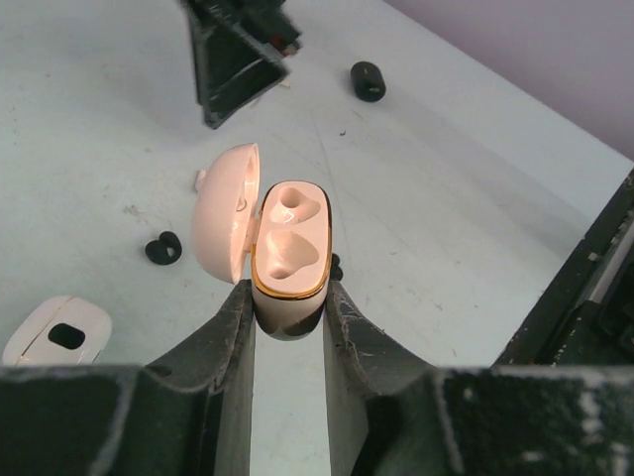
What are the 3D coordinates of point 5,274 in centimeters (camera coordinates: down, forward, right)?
(2.3, 26.4, -20.1)

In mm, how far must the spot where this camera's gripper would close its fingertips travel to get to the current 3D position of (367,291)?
195

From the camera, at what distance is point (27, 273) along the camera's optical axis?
0.269 meters

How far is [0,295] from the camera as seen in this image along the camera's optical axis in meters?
0.255

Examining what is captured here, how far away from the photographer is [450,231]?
0.409 meters

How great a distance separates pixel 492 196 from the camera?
464 mm

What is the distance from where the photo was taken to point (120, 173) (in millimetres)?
342

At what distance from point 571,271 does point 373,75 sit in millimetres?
304

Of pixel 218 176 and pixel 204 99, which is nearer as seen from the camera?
pixel 218 176

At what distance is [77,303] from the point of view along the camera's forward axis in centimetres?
24.4

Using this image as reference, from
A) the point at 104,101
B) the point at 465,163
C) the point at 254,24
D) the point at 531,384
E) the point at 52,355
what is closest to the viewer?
the point at 531,384

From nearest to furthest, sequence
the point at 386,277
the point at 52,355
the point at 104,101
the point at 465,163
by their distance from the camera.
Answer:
the point at 52,355 → the point at 386,277 → the point at 104,101 → the point at 465,163

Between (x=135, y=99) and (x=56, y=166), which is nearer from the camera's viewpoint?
(x=56, y=166)

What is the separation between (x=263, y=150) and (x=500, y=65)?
0.502 m

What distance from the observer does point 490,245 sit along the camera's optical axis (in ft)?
1.355

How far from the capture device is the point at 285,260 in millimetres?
119

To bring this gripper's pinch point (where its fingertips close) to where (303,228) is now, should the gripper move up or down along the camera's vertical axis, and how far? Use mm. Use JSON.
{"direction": "up", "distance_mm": 21}

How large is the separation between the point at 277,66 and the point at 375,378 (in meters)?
0.273

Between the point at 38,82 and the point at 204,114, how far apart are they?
0.620 feet

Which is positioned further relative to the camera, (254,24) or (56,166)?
(56,166)

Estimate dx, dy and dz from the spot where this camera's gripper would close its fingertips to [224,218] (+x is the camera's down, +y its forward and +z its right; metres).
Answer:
(-0.023, -0.041, -0.016)

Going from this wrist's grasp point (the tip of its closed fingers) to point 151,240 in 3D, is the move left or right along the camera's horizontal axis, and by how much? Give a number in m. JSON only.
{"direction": "left", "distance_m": 0.115}

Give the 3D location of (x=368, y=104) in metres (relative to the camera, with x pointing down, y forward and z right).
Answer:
(-0.160, 0.513, 0.061)

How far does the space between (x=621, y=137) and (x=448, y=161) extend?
35.1 centimetres

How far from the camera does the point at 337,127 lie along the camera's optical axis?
467 mm

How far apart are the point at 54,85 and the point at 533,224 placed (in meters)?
0.494

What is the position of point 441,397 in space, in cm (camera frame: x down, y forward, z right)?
(1.4, 3.9, 1.1)
